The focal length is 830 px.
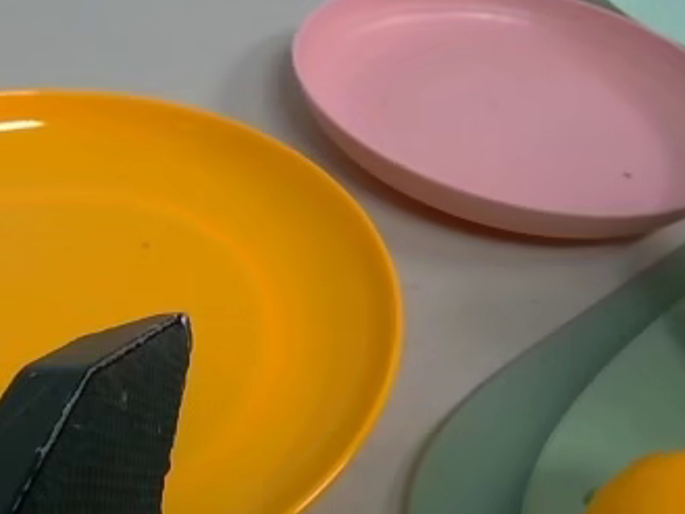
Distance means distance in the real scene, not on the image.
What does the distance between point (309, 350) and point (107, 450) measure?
15.2 centimetres

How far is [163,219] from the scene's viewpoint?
0.27 metres

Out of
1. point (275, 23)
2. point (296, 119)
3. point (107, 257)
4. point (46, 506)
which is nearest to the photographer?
point (46, 506)

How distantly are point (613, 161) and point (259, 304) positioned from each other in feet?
0.56

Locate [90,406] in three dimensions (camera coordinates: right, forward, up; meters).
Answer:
(-0.022, 0.075, -0.013)

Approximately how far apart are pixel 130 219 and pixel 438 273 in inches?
3.98

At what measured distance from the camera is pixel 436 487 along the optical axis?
20.0cm

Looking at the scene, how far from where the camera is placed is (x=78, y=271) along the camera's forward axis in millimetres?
250

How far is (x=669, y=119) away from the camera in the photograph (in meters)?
0.36

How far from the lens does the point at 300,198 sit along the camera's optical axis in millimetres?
270

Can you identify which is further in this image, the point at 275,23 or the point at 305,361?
the point at 275,23

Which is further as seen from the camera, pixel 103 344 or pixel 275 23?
pixel 275 23

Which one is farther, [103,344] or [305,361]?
[305,361]

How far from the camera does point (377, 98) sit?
340 millimetres

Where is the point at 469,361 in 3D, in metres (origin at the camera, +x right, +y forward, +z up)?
(0.037, 0.238, -0.030)

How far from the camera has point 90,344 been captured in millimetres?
88

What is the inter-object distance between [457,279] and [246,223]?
0.07 meters

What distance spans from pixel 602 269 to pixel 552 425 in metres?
0.08

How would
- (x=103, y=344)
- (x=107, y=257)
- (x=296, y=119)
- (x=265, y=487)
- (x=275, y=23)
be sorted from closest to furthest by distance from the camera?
(x=103, y=344), (x=265, y=487), (x=107, y=257), (x=296, y=119), (x=275, y=23)

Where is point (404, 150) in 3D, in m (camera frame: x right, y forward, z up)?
(0.024, 0.313, 0.040)

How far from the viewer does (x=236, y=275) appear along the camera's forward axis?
25.4cm

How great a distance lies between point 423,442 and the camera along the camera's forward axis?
0.21 meters

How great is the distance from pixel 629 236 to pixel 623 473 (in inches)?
6.11
